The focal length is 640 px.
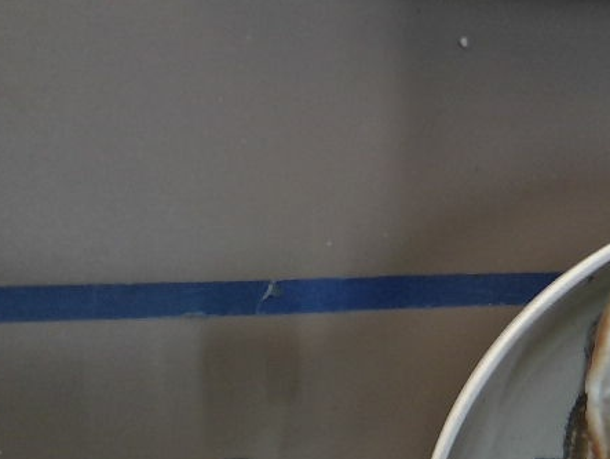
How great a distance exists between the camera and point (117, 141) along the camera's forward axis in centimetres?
17.1

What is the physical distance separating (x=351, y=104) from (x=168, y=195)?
5.5cm

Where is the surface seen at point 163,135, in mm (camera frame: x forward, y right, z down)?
(172, -37, -25)

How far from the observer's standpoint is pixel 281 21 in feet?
0.562

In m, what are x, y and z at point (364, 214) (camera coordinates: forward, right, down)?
(0.180, 0.017, -0.004)

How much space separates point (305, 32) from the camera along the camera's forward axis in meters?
0.172

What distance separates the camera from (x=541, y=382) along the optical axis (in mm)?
182

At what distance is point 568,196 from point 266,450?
4.55 inches

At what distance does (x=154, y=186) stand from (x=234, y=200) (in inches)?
0.84

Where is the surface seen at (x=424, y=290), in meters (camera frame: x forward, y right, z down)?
(0.184, 0.035, 0.018)

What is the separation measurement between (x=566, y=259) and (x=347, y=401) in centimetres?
7.8

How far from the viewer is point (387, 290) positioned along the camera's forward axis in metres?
0.183

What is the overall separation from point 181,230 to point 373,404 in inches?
2.97

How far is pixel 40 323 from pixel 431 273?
0.109 meters

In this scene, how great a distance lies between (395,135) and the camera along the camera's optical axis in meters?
0.178

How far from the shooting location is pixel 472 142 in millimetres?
180

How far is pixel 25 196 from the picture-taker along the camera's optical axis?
0.170m

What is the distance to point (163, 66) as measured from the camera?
17.0 cm
